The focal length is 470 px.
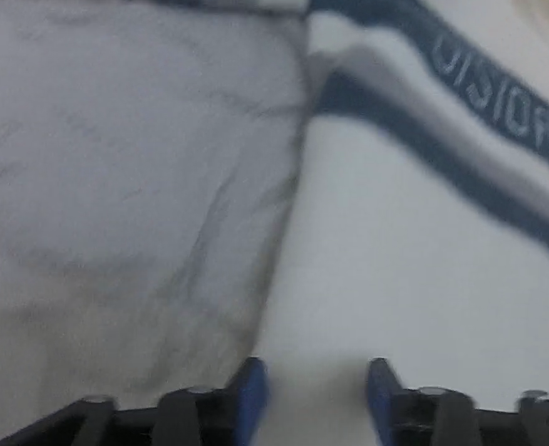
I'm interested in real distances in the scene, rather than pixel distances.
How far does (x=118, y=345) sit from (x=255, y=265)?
7.2cm

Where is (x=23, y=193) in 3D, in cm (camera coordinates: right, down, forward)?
(-11.9, -1.6, 19.9)

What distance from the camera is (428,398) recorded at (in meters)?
0.102

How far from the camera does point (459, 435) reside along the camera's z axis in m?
0.078

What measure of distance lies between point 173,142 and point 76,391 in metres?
0.129

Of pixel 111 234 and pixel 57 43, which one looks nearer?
pixel 111 234

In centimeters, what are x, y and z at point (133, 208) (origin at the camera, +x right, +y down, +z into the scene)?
(-6.6, -0.8, 21.3)

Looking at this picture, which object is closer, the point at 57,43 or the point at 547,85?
the point at 57,43

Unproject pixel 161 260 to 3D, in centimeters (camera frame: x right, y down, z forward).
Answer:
(-5.1, 1.6, 20.6)

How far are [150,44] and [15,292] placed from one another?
161mm

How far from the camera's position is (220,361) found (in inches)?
7.52

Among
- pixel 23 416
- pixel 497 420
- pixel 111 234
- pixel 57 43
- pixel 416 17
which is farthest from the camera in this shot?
pixel 416 17

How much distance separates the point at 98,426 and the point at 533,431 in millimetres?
88

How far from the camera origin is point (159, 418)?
8.9cm

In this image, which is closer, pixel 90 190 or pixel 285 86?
pixel 90 190

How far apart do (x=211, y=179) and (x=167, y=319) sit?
0.240ft

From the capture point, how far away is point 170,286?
20.3 centimetres

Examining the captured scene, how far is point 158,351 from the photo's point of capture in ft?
0.616

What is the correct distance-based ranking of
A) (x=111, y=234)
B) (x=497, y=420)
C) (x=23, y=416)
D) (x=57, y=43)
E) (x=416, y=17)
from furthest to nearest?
(x=416, y=17), (x=57, y=43), (x=111, y=234), (x=23, y=416), (x=497, y=420)

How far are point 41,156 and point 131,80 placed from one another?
67mm

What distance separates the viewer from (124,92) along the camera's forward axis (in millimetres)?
241

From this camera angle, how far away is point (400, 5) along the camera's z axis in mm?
300

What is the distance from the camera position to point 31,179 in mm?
204
